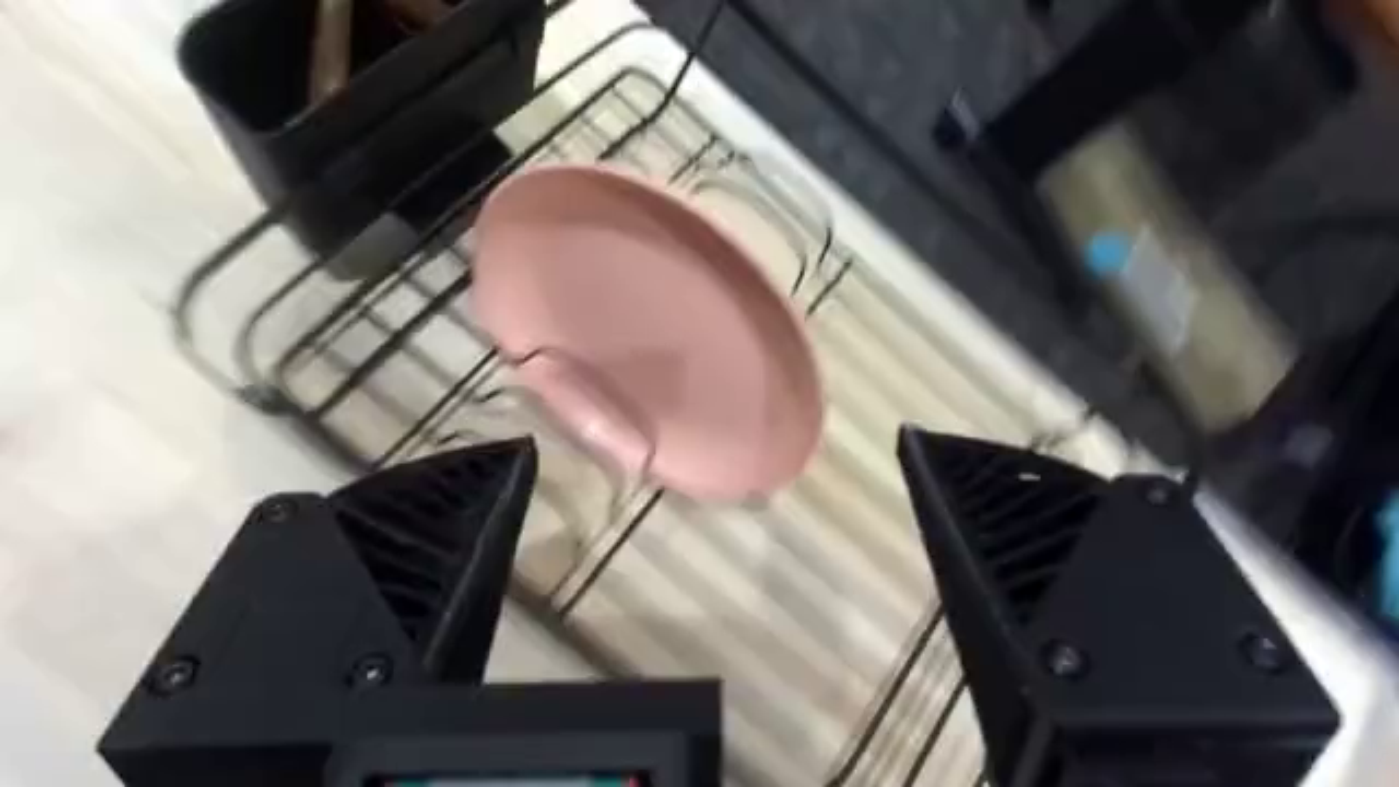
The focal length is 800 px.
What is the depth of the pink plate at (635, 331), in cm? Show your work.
True span ≈ 19.0 cm
Edge pixels: (501, 186), (792, 477)
Span in the image = sqrt((792 - 501)^2 + (477 - 186)^2) = 412 px
Depth = focal length * true span / span in the image = 800 * 19.0 / 412 = 36.9 cm
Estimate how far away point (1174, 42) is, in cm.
131.7
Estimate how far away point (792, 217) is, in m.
0.496
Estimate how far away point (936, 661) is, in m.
0.442
